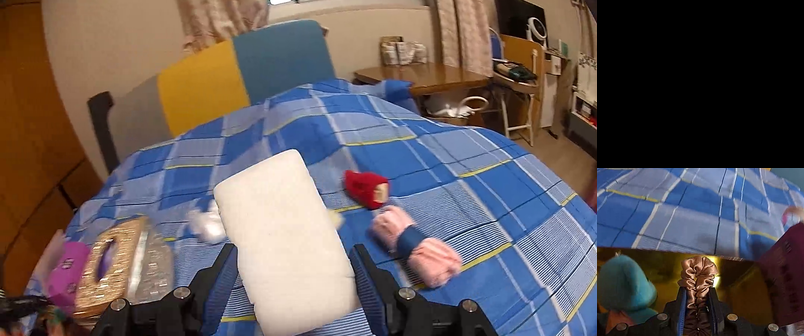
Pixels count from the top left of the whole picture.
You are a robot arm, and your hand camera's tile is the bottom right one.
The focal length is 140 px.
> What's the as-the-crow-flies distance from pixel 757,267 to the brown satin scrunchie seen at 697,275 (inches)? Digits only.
3.9
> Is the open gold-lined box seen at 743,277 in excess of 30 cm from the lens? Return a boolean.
false
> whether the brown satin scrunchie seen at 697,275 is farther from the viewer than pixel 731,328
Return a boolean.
true
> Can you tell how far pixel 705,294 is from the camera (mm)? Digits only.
107
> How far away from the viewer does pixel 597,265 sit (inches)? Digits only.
6.4
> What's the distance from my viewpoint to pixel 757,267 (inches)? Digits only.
6.9
